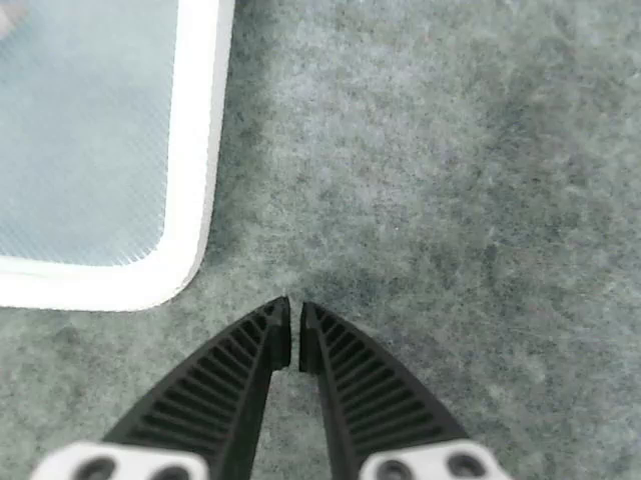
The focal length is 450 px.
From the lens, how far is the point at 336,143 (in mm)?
144

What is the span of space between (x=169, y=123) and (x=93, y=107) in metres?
0.024

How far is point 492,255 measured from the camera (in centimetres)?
14.1

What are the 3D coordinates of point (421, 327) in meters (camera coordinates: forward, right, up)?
(0.139, 0.028, -0.027)

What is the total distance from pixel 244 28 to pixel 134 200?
0.216 feet

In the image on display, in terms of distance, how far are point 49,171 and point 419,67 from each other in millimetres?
119

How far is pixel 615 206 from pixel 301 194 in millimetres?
99

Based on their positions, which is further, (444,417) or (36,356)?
(36,356)

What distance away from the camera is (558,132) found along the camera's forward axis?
144mm

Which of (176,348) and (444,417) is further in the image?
(176,348)

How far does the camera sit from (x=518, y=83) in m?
0.145

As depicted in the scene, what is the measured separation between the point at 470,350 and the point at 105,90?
0.447 ft

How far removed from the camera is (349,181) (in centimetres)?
14.3

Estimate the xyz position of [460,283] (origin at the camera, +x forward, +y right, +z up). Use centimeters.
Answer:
(14.0, 4.1, -1.3)

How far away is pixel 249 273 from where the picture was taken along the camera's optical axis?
14.0 centimetres

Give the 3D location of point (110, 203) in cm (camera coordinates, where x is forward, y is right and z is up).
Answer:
(13.5, -6.5, 1.1)

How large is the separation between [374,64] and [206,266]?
84 millimetres

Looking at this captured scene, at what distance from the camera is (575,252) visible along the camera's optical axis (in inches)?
5.58

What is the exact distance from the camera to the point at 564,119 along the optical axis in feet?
0.474

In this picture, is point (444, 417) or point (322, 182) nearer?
point (444, 417)

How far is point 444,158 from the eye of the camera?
0.472 ft
